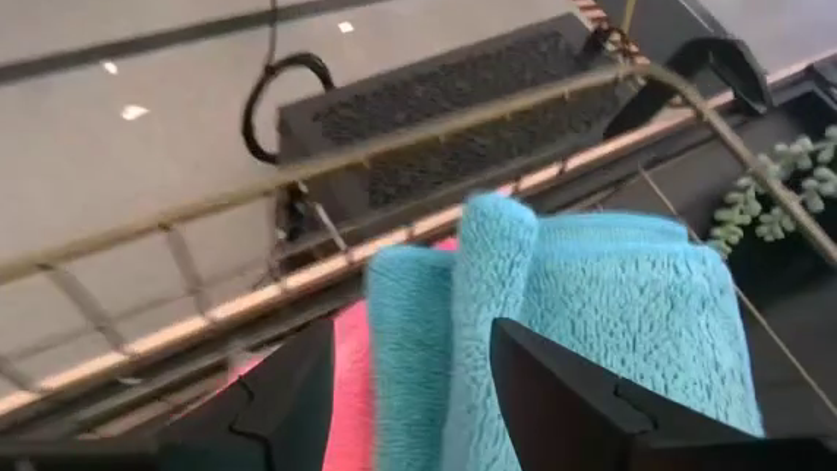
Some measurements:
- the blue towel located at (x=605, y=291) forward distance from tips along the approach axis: 6 centimeters
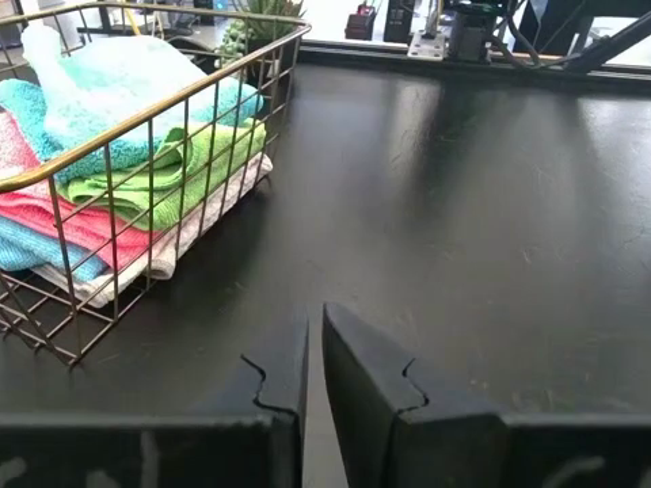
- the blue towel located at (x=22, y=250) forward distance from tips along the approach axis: 17 centimeters
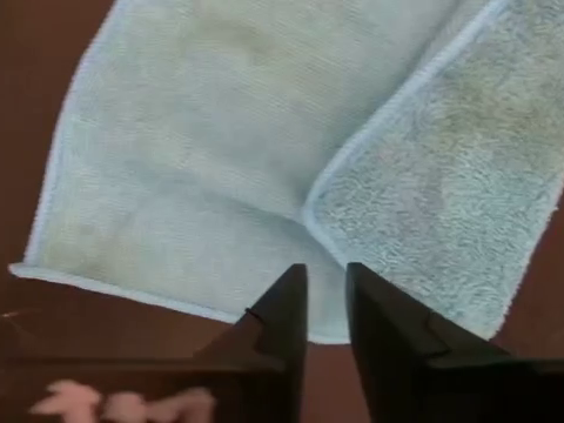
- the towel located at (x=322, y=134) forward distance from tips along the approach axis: 7 centimeters
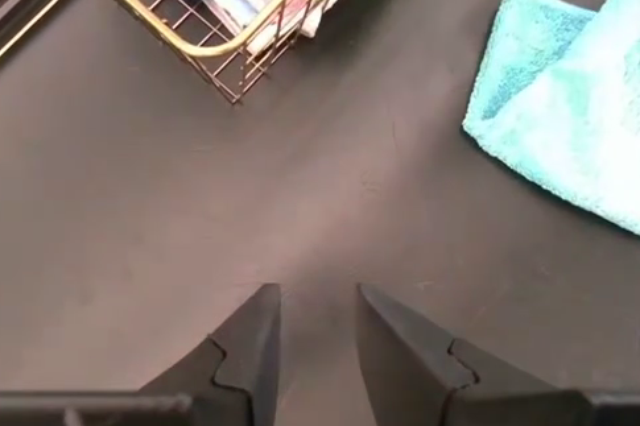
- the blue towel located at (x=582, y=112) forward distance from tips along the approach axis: 21 centimeters
